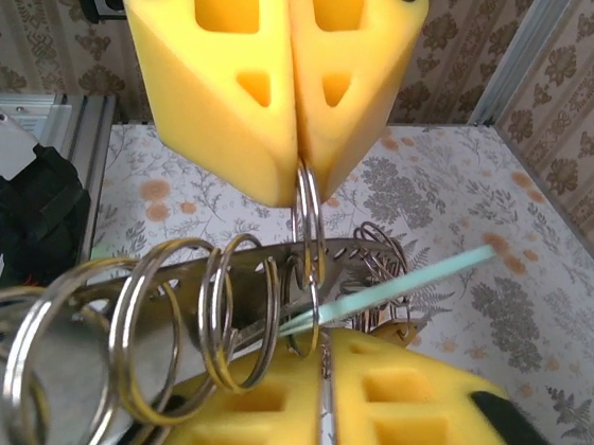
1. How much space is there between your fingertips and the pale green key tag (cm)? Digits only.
1.7
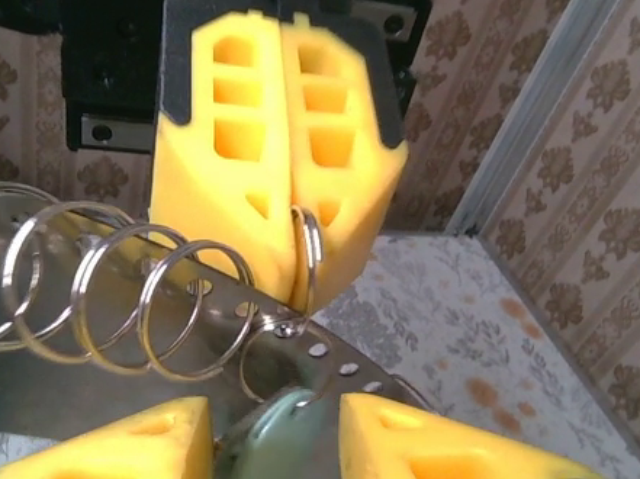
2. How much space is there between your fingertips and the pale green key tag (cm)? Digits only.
0.7
